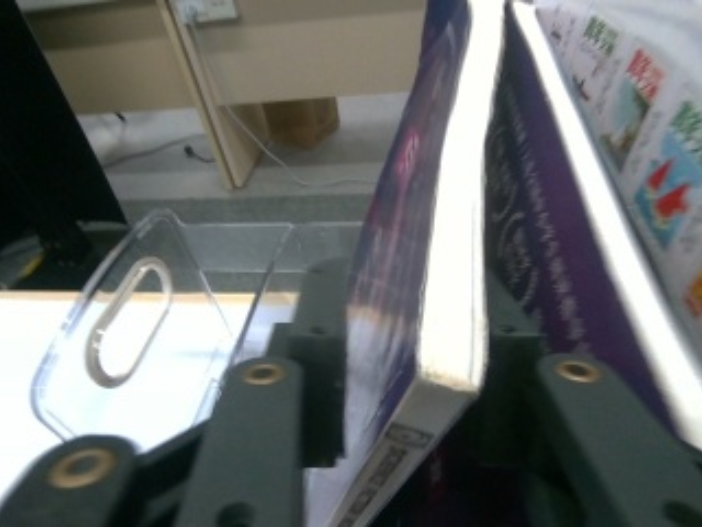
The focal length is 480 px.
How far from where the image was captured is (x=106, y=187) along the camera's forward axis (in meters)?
1.35

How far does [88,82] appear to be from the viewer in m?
1.58

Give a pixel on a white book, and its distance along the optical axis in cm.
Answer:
(676, 165), 10.7 cm

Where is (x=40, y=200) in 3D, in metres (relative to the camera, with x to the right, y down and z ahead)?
(-0.922, -0.186, 1.408)

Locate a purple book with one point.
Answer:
[435,220]

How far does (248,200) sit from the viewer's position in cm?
171.6

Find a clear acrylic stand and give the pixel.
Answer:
(150, 319)

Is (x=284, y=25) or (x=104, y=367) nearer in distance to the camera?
(x=104, y=367)

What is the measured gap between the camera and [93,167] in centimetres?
130.4

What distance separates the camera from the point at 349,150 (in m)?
1.90

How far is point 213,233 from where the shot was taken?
30.8 cm

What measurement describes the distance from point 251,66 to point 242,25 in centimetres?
12.5

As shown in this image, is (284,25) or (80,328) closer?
(80,328)

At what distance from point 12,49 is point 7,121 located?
21.2cm

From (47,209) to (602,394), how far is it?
1672 millimetres

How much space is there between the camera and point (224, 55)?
147.0 cm

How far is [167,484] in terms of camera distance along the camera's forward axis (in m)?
0.07

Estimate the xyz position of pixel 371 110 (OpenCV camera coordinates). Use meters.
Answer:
(0.095, -0.686, 2.147)

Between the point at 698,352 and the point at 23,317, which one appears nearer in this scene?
the point at 698,352

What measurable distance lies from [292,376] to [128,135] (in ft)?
8.35
